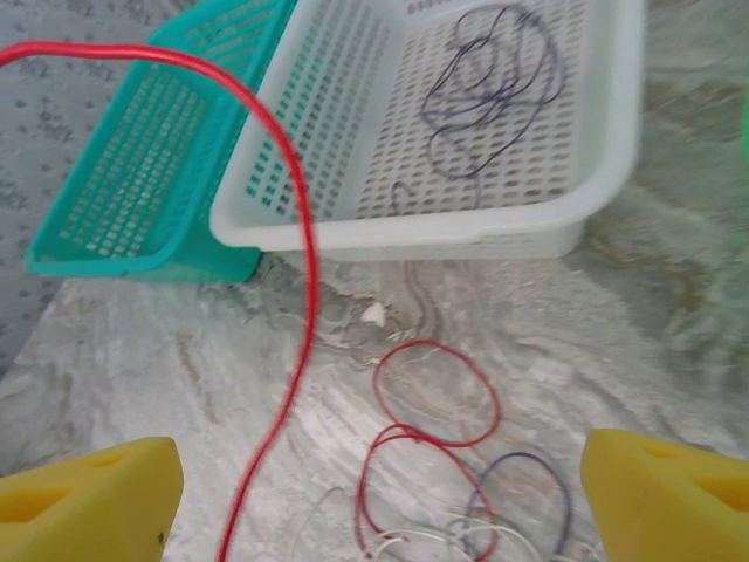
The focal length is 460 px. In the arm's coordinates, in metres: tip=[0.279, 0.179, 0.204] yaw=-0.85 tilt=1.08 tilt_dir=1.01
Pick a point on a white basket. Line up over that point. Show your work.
White basket: at (355, 69)
Going straight down, the gripper lands at: (558, 519)
Offset right in the image ≈ -0.090 m
Offset up in the image ≈ 0.384 m
Image right, in the arm's axes = (cos(yaw), sin(yaw)) = (cos(-0.85), sin(-0.85)) = (0.660, -0.751)
Image up, in the arm's axes = (-sin(yaw), cos(yaw)) = (0.751, 0.660)
Move = offset right × image right + offset up × image up = -0.090 × (0.660, -0.751) + 0.384 × (0.751, 0.660) = (0.229, 0.321) m
Target = tip + move = (0.279, 0.179) + (0.229, 0.321) = (0.508, 0.500) m
Length of the move = √(0.229² + 0.321²) = 0.394 m
Lined up to begin with (within 0.02 m)? 0.394 ≥ 0.02, so no
